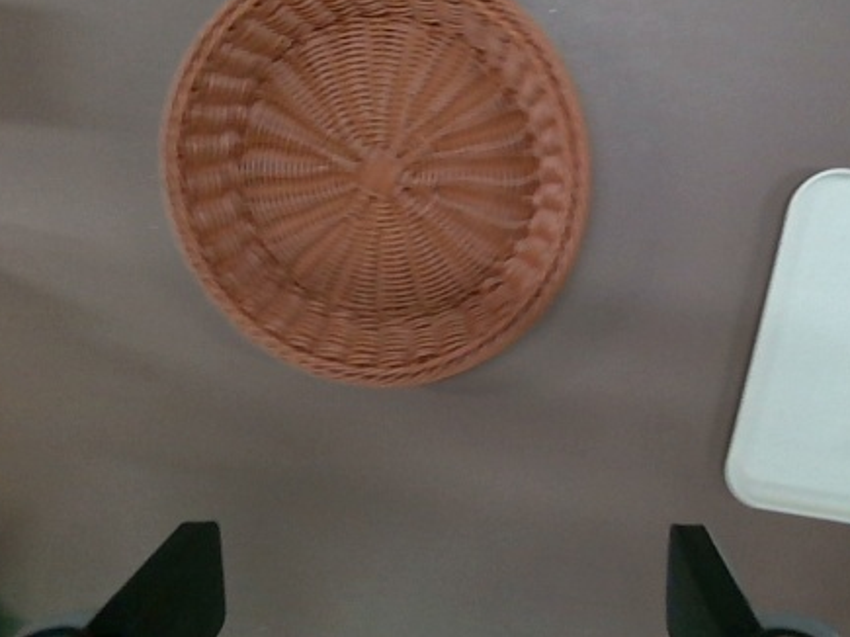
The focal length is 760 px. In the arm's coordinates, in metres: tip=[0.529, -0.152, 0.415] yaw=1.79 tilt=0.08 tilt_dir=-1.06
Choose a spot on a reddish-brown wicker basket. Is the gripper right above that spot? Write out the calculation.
Reddish-brown wicker basket: at (378, 153)
Going straight down, the gripper lands at: (528, 265)
Offset right in the image ~ -0.109 m
Offset up in the image ~ 0.078 m
Image right, in the arm's axes = (cos(yaw), sin(yaw)) = (cos(1.79), sin(1.79)) = (-0.217, 0.976)
Image up, in the arm's axes = (-sin(yaw), cos(yaw)) = (-0.976, -0.217)
Move = offset right * image right + offset up * image up = -0.109 * (-0.217, 0.976) + 0.078 * (-0.976, -0.217) = (-0.052, -0.123) m
Goal = tip + move = (0.529, -0.152) + (-0.052, -0.123) = (0.477, -0.275) m
Length of the move = sqrt((-0.052)**2 + (-0.123)**2) = 0.134 m
Lined up (within 0.02 m)? 0.134 >= 0.02, so no
